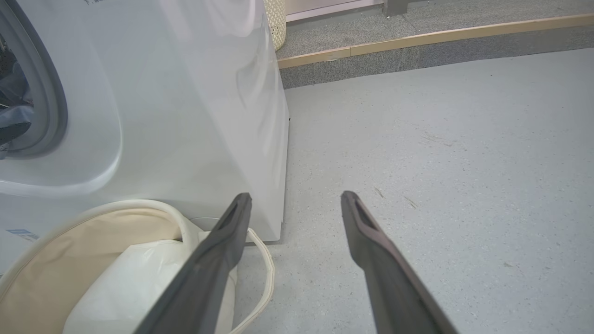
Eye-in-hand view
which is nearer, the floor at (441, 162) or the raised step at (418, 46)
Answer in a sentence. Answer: Weighing the floor at (441, 162) against the raised step at (418, 46) for camera distance, the nearer is the floor.
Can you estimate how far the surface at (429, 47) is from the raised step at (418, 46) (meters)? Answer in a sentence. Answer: Going straight from the raised step at (418, 46) to the surface at (429, 47) covers 0.04 m.
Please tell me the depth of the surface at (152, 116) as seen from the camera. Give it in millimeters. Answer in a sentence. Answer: Measured from the camera, the surface at (152, 116) is 233 mm away.
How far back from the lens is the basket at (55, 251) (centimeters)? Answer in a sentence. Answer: From the lens, the basket at (55, 251) is about 35 cm away.
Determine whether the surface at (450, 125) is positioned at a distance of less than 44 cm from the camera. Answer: No.
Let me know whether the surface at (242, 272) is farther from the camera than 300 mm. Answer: Yes.
